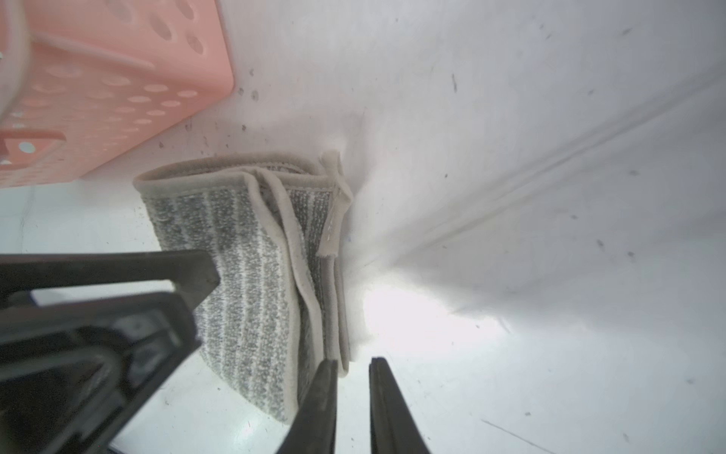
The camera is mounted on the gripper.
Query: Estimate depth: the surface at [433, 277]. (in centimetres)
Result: Depth: 11.8 centimetres.
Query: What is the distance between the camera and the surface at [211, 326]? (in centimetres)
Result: Roughly 14.5 centimetres from the viewpoint.
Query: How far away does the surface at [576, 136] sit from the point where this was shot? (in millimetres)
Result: 88 millimetres.
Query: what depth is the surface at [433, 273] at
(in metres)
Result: Somewhere near 0.118 metres.
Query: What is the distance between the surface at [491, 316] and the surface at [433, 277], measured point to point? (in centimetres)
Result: That's roughly 2.8 centimetres.
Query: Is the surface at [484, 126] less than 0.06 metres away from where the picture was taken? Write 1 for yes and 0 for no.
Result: 0
